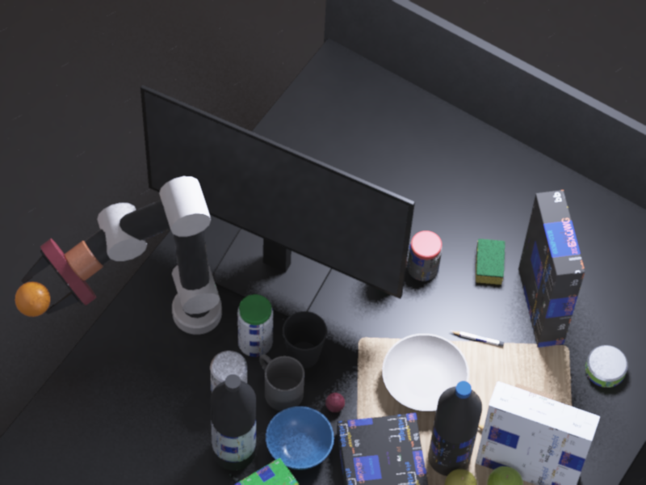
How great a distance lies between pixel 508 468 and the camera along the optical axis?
3844 mm

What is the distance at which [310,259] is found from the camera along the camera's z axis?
413.8 cm

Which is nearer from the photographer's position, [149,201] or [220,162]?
[220,162]

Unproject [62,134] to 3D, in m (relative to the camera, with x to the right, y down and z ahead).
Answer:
(-0.696, -0.288, 5.141)

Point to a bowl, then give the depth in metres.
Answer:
[299,437], 3.927 metres

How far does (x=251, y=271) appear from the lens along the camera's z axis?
13.513 ft

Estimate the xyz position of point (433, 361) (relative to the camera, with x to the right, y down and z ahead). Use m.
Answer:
(0.231, 0.249, 4.025)

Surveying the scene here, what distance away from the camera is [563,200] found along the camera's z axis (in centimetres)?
388.6

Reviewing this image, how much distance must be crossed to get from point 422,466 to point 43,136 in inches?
69.27

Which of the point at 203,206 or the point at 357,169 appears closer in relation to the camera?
the point at 203,206

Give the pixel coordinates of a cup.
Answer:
(304, 337)

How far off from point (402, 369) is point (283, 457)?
1.055 ft

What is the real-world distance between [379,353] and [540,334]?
340 millimetres

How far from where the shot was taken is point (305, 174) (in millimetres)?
3738

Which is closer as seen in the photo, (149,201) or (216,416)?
(216,416)

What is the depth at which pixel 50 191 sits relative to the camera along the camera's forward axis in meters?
5.048

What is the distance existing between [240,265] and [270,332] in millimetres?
223

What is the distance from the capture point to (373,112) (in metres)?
4.354

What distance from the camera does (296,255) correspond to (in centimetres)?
414.3
